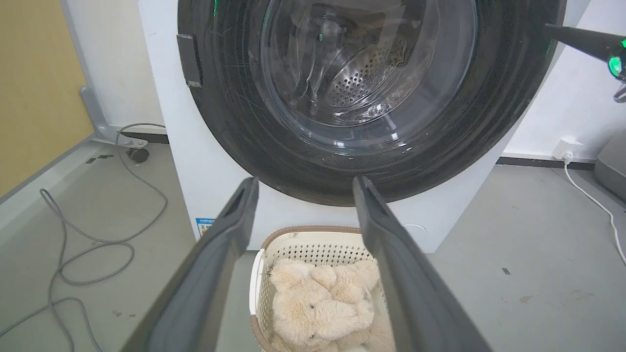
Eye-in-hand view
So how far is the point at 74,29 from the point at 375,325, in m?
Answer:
It's about 1.18 m.
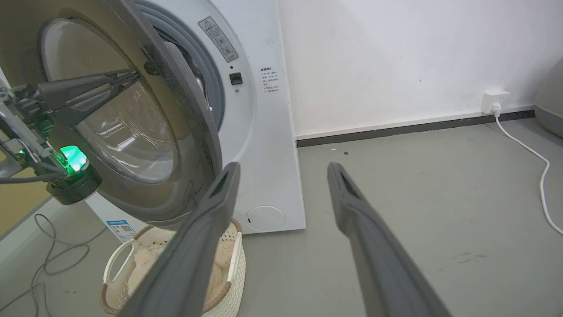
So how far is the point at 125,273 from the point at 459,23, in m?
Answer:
It's about 1.32 m.
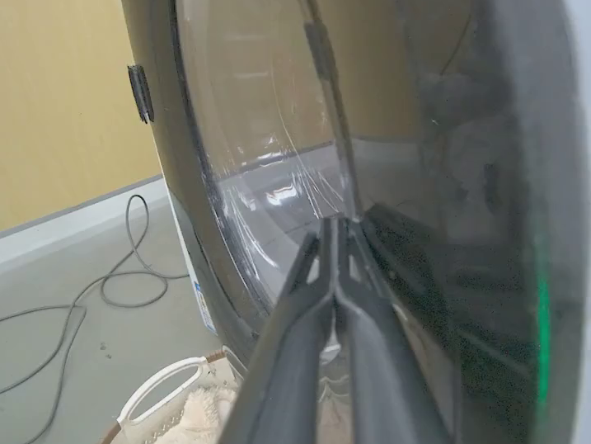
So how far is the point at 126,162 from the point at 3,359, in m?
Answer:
It's about 0.55 m.
